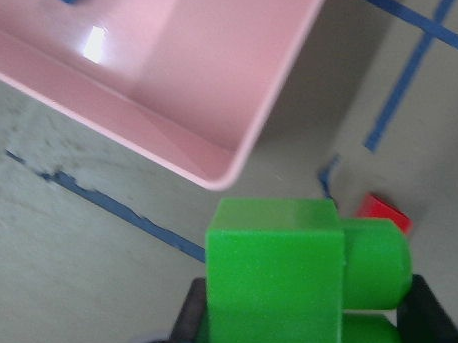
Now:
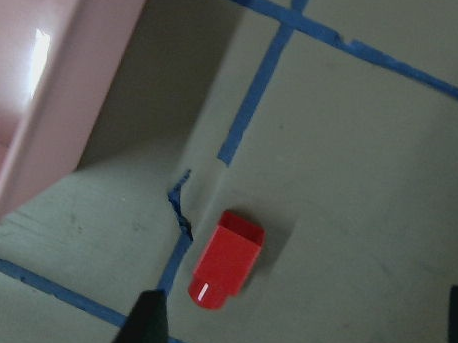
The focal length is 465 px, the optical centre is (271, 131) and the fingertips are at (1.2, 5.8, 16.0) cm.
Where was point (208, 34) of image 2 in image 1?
[362, 37]
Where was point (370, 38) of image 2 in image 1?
out of view
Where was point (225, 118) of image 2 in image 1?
[372, 111]
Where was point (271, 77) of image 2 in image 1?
[413, 78]
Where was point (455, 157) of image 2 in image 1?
out of view
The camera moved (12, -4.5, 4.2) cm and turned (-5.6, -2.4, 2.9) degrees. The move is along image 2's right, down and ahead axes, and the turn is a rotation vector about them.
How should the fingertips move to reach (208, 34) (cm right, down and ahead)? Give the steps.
Same point in image 1: (362, 37)
Lens distortion: small
With the camera's turn undone = (362, 37) rotated by (5.6, 2.4, -2.9) degrees = (379, -18)
Parallax in x = 379 - 208 = 171 px
Pixels from centre = 379 - 271 = 108 px
Depth = (focal length * move right - pixels from centre * move ahead) / parallax = (465 * 12 - 108 * 4.2) / 171 = (5580 - 453.6) / 171 = 5126.4 / 171 = 30.0 cm
Right of the camera = (x - centre x) * depth / focal length = (208 - 271) * 30.0 / 465 = -4.1 cm
Down from the camera = (y - centre y) * depth / focal length = (34 - 131) * 30.0 / 465 = -6.3 cm
Offset = (right, down, depth) - fingertips = (-4.1, -6.3, 30.0) - (1.2, 5.8, 16.0) = (-5.3, -12.1, 14.0) cm
Would closing now pinch that exact spot? no
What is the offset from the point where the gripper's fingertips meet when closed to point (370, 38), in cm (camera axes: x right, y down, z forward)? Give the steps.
Same point in image 1: out of view, so can't triangulate
Depth: about 29.3 cm
Right of the camera = (x - centre x) * depth / focal length = (370 - 271) * 29.3 / 465 = 6.2 cm
Down from the camera = (y - centre y) * depth / focal length = (38 - 131) * 29.3 / 465 = -5.9 cm
Offset = (right, down, depth) - fingertips = (6.2, -5.9, 29.3) - (1.2, 5.8, 16.0) = (5.0, -11.7, 13.3) cm
Would closing now pinch that exact spot? no
